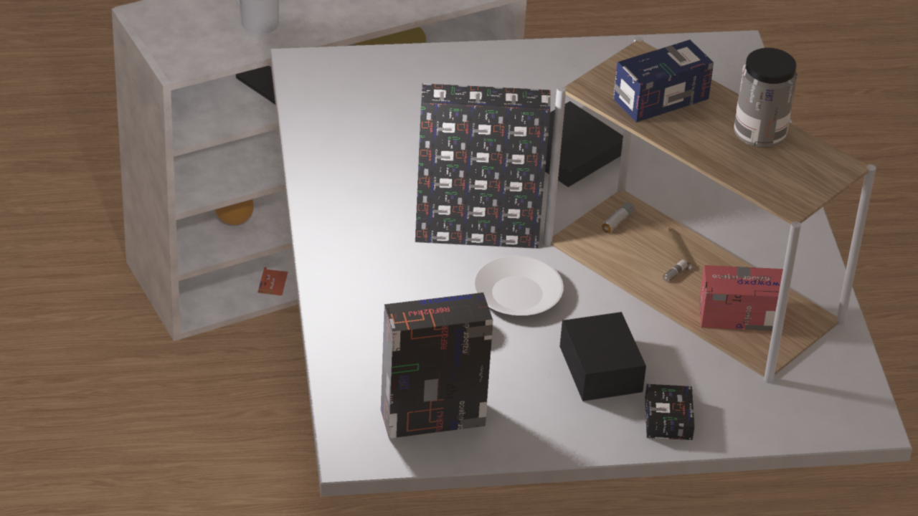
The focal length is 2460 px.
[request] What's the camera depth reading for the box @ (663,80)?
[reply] ~3.78 m
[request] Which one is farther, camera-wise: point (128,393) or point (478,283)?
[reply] Point (128,393)
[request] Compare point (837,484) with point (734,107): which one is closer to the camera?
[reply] Point (734,107)
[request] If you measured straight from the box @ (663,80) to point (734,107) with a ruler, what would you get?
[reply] ~0.14 m
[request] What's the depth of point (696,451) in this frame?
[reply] ~3.73 m
